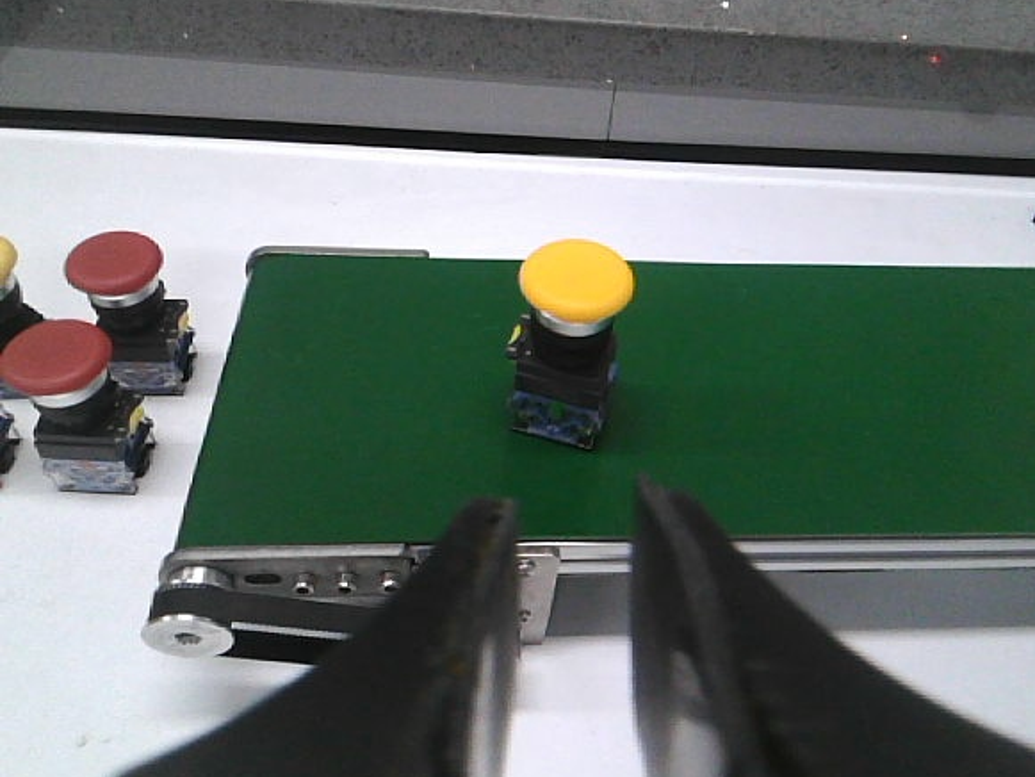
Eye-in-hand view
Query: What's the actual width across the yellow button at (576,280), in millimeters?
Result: Looks like 37 mm.
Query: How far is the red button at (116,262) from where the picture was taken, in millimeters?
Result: I'd estimate 369 mm.
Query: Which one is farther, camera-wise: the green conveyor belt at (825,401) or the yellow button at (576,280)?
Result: The green conveyor belt lies farther out.
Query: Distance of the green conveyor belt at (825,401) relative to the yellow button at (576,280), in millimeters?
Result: roughly 136 mm
